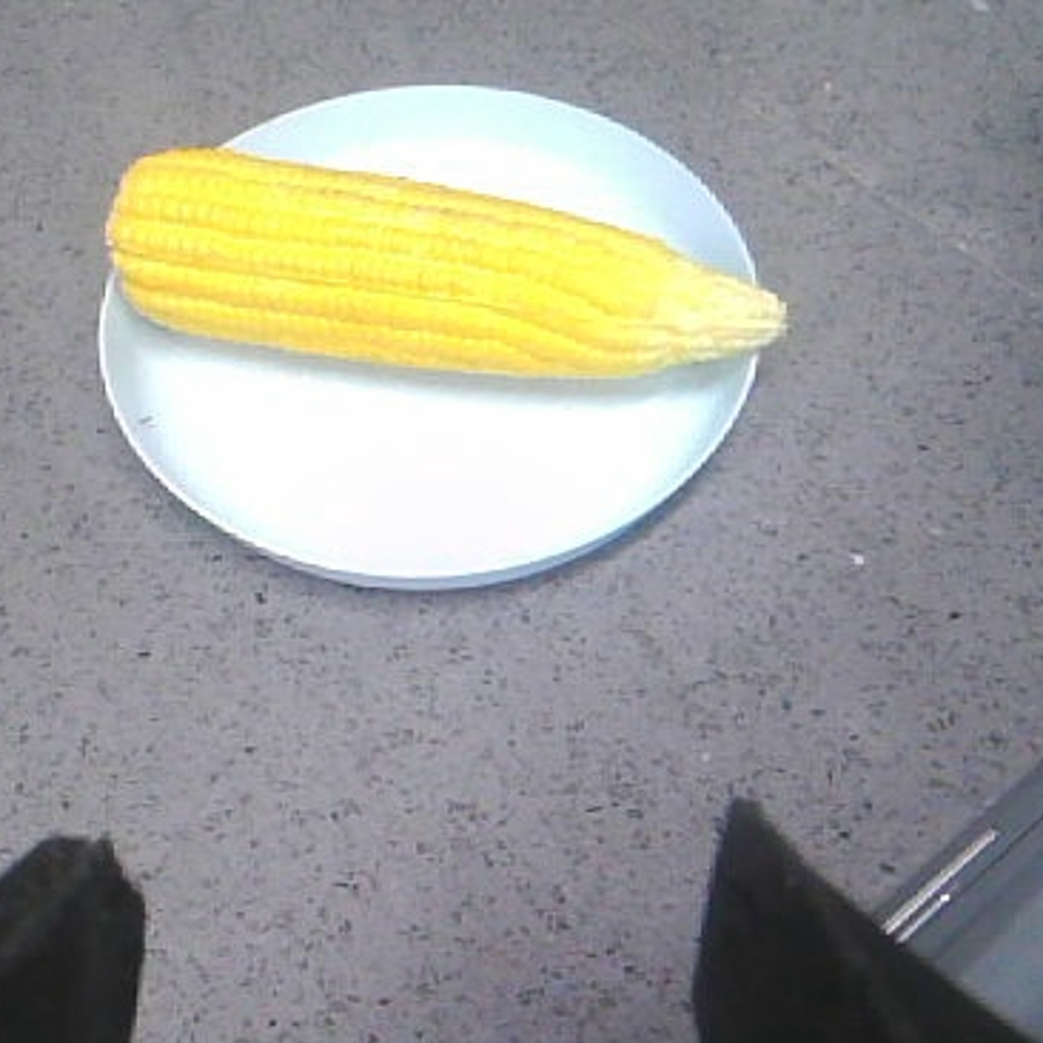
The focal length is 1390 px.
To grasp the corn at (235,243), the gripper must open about five centimetres.
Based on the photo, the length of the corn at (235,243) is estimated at eighteen centimetres.
